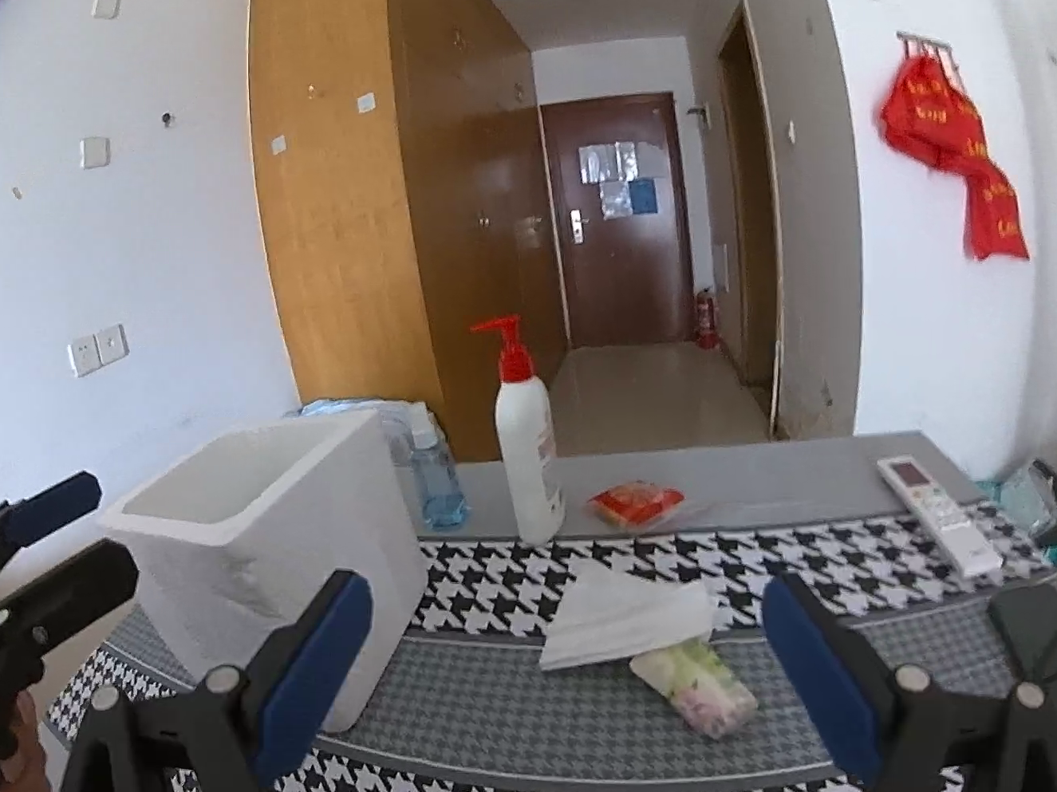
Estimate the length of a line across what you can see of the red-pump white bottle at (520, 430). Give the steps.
True size ≈ 4.7 cm
Endpoints: (498, 436), (552, 423)
Size in pixels = √((552 − 498)² + (436 − 423)²) = 56 px
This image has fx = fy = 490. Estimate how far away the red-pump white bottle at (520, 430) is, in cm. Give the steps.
Depth = focal length × true size / size in pixels = 490 × 4.7 / 56 = 41.1 cm
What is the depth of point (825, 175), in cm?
118.7
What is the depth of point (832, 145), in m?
1.082
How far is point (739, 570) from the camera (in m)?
0.365
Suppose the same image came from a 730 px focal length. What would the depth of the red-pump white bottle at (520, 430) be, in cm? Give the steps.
Depth = focal length × true size / size in pixels = 730 × 4.7 / 56 = 61.3 cm
